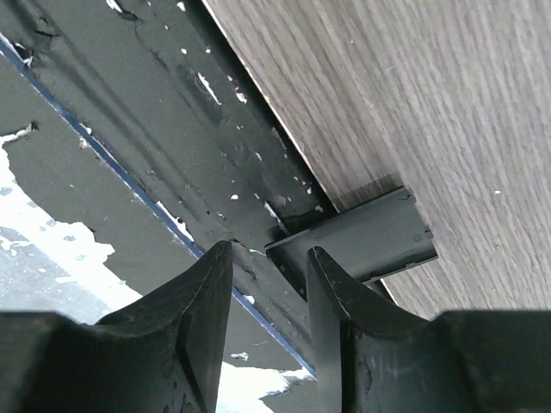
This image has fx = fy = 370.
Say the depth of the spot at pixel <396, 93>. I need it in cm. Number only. 12.3
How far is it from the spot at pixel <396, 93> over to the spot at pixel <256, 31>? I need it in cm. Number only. 5.0
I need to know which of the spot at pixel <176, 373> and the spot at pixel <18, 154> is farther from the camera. spot at pixel <18, 154>
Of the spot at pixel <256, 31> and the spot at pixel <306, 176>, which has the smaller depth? spot at pixel <256, 31>
